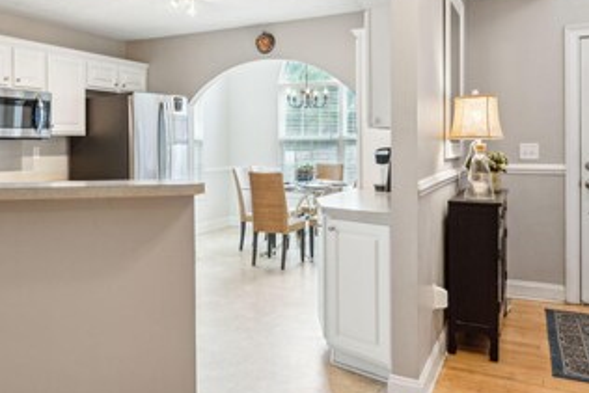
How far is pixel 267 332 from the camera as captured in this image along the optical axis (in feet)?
12.2

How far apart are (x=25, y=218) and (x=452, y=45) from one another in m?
3.14

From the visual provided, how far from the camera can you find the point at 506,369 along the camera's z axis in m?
3.36

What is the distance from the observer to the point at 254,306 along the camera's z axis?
14.2 ft

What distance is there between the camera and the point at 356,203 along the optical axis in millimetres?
3166

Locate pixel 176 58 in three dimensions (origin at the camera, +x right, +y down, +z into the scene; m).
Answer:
(-1.21, -1.40, 5.75)

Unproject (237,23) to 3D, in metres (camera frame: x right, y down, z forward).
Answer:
(-0.54, -1.61, 5.34)

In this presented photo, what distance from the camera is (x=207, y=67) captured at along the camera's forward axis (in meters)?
5.64

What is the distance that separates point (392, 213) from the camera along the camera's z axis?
2801mm

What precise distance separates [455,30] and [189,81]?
256cm

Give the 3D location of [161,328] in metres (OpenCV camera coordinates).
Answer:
(-0.52, 0.51, 2.22)

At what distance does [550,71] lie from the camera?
4.75 m

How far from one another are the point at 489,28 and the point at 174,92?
2878mm

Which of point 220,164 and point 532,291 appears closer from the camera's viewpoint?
point 532,291

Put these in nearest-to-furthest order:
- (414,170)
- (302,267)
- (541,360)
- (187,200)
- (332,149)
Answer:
(187,200) → (414,170) → (541,360) → (302,267) → (332,149)

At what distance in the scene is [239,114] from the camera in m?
8.61

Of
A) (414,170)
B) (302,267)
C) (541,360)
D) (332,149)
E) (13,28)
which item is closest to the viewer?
(414,170)

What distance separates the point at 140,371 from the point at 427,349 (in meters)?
1.48

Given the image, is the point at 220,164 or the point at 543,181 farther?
the point at 220,164

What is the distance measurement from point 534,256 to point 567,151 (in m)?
0.82

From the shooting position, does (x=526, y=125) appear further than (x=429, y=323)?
Yes

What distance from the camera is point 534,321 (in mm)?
4286

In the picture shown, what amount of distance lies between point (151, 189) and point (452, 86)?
2.71 m
